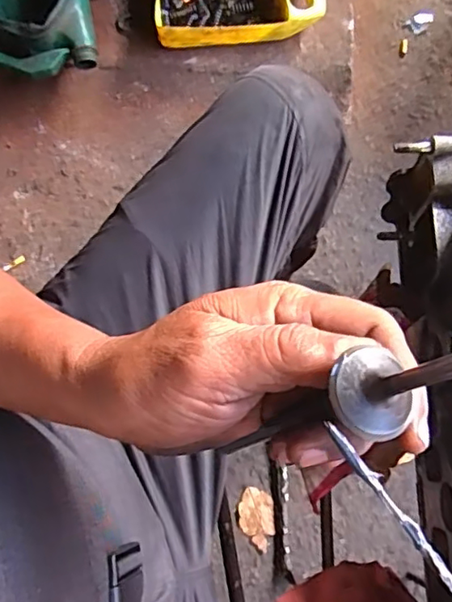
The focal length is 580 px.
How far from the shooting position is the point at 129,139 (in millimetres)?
1031

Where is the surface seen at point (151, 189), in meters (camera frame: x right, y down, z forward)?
(-0.058, -0.089, 0.459)

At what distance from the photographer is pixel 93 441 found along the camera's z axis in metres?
0.387

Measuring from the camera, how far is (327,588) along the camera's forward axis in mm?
444

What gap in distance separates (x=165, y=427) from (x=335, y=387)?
0.069 meters

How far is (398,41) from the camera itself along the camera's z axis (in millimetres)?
1084

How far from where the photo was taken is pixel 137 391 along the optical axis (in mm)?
212

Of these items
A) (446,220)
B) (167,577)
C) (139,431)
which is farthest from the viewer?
(446,220)

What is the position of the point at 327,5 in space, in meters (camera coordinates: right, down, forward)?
(0.180, -0.525, 1.018)

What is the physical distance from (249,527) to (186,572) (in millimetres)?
446

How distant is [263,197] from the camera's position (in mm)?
451

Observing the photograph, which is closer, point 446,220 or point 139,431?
point 139,431

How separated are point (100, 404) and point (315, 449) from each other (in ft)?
0.281

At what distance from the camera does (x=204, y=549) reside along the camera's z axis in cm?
43.7

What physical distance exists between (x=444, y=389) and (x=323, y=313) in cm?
24.9

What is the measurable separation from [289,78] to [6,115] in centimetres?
73.1

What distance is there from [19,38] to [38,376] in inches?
33.81

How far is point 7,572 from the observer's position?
0.265 meters

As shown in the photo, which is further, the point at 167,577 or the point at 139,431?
the point at 167,577

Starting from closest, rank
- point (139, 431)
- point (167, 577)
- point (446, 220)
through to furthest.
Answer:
point (139, 431), point (167, 577), point (446, 220)

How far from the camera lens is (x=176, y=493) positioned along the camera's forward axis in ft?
1.419

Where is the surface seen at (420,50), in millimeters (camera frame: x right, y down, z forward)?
(369, -473, 1080)
